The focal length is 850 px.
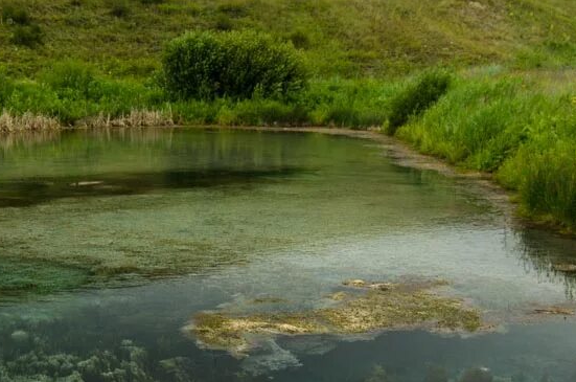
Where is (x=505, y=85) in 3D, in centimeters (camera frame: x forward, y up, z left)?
(1495, 172, -361)

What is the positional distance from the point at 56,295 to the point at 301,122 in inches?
696

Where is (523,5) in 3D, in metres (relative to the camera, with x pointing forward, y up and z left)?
(42.60, 8.58, -10.96)

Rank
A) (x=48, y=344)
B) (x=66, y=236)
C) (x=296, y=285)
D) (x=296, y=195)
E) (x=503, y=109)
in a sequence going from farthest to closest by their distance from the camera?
(x=503, y=109) > (x=296, y=195) > (x=66, y=236) > (x=296, y=285) > (x=48, y=344)

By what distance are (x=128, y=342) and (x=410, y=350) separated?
1.42 metres

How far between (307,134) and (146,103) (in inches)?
198

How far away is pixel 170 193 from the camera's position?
9.82 metres

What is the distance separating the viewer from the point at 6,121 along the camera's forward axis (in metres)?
19.0

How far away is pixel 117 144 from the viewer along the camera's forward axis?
54.1 ft

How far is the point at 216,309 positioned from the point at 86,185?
5918mm

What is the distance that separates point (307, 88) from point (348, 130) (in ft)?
11.5

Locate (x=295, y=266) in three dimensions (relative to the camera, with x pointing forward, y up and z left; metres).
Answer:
(6.00, -0.54, -0.05)

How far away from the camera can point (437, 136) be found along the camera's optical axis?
1462 centimetres

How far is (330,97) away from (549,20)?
825 inches

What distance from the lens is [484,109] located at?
42.7 ft

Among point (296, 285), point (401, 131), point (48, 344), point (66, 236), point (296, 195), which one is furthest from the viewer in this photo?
point (401, 131)

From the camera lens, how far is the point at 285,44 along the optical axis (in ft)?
78.6

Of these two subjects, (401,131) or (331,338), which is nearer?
(331,338)

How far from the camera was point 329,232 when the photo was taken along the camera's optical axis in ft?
24.0

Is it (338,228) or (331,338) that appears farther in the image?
(338,228)

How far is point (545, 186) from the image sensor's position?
825cm

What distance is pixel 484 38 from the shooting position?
36.1 metres
